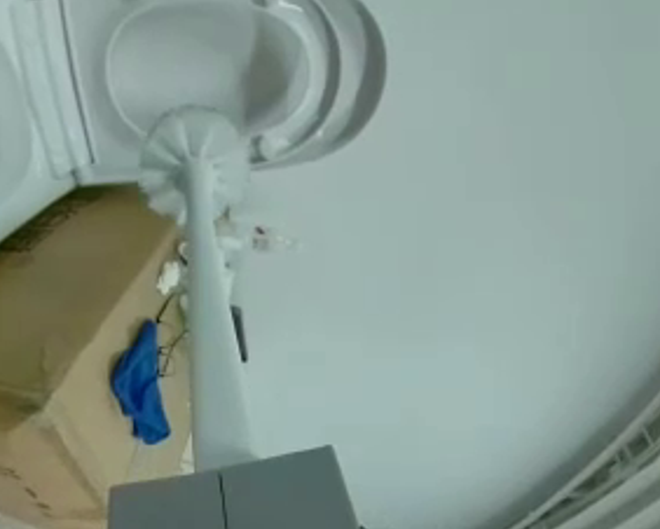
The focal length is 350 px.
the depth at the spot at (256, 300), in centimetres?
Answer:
Roughly 105.9 centimetres from the viewpoint.
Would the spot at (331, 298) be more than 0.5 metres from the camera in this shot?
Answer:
Yes
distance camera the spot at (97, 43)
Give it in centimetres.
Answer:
The spot at (97, 43) sits about 49.8 centimetres away.
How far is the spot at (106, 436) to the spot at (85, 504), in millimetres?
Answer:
About 123 millimetres apart.
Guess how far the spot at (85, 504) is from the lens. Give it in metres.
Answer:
0.356 metres.
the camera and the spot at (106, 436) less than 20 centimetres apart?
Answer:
No
